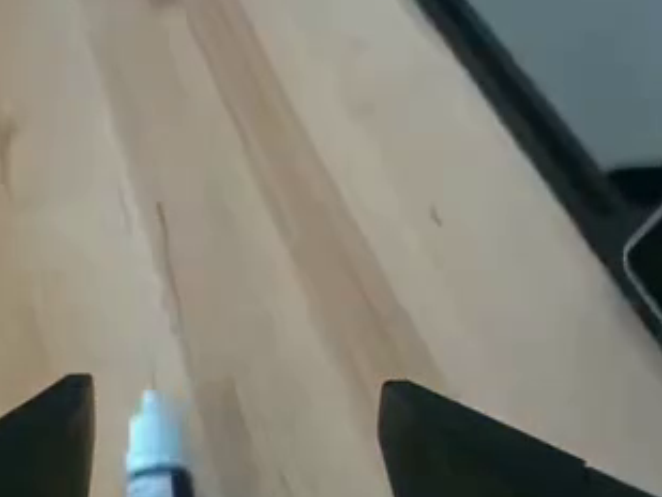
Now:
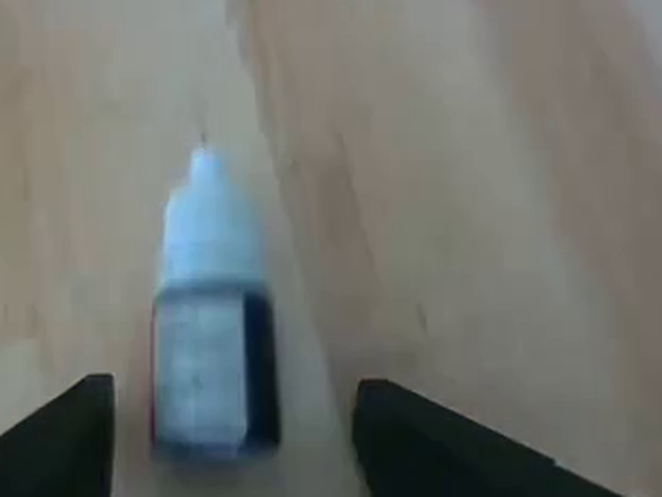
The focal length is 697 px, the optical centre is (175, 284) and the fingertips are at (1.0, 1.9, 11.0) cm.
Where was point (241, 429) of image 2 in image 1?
out of view
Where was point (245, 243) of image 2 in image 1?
[173, 444]
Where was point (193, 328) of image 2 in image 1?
[145, 493]
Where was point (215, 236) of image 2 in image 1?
[156, 441]
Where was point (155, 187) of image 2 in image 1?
[123, 413]
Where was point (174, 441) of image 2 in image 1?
out of view
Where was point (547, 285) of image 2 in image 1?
[355, 463]
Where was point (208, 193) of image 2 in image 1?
[153, 416]
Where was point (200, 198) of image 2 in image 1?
[148, 419]
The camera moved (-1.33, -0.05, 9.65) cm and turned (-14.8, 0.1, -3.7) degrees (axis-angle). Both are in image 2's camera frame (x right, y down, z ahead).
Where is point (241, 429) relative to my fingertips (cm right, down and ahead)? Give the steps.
Match in image 1: out of view, so can't triangulate
Depth by eye ≈ 9.7 cm
Right of the camera = (x - centre x) × depth / focal length = (241 - 175) × 9.7 / 697 = 0.9 cm
Down from the camera = (y - centre y) × depth / focal length = (429 - 284) × 9.7 / 697 = 2.0 cm
From the fingertips = (right, down, depth) - fingertips = (0.9, 2.0, 9.7) - (1.0, 1.9, 11.0) = (-0.1, 0.1, -1.3) cm
Is that point where the fingertips would close? yes
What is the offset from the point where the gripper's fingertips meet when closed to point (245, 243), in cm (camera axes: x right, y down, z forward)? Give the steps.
Match in image 1: (173, 444)
Lens distortion: small
Corrected for the turn = (173, 444) rotated by (14.8, -0.1, 3.7) degrees = (168, 261)
Disparity in x = 168 - 245 = -77 px
Pixels from centre = 168 - 175 = -7 px
Depth = (focal length × move right - pixels from centre × move ahead) / disparity = (697 × (-1.33) - (-7) × 9.65) / (-77) = (-927.01 - (-67.55)) / (-77) = -859.46 / (-77) = 11.2 cm
Right of the camera = (x - centre x) × depth / focal length = (245 - 175) × 11.2 / 697 = 1.1 cm
Down from the camera = (y - centre y) × depth / focal length = (243 - 284) × 11.2 / 697 = -0.7 cm
From the fingertips = (right, down, depth) - fingertips = (1.1, -0.7, 11.2) - (1.0, 1.9, 11.0) = (0.1, -2.6, 0.2) cm
Is that point where the fingertips would close? no
